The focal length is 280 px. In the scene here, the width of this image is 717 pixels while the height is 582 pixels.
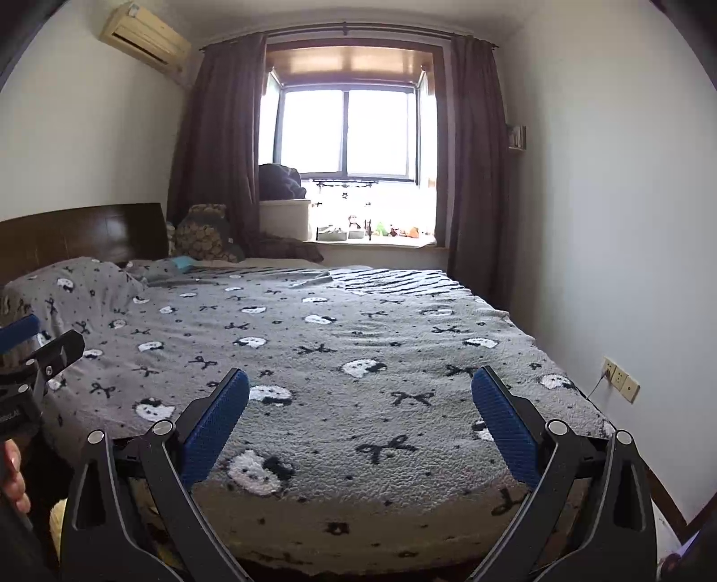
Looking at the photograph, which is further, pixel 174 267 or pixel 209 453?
pixel 174 267

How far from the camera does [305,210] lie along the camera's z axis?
1.93 m

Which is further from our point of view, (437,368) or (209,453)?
(437,368)

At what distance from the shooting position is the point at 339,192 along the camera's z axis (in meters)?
2.44

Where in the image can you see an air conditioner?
[146, 38]

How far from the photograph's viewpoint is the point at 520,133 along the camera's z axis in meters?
1.47

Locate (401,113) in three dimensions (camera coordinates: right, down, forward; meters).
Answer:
(0.442, -1.825, 2.325)

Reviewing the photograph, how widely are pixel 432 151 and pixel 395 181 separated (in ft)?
1.80

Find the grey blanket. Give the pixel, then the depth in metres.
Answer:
(340, 340), 0.716 metres

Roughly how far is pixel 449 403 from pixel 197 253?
1873 millimetres

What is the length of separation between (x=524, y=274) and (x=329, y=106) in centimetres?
234.9

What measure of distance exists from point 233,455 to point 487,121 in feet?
7.17

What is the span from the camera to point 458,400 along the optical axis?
465 mm

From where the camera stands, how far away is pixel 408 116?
2330 mm

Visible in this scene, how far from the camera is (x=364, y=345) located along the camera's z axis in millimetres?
690

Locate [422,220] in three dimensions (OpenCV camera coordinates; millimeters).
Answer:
(604, -682, 2458)

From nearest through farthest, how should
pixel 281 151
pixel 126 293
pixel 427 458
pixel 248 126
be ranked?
pixel 427 458 → pixel 126 293 → pixel 248 126 → pixel 281 151

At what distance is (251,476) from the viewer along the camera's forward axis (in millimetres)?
295

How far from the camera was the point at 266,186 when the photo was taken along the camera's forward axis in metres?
1.85
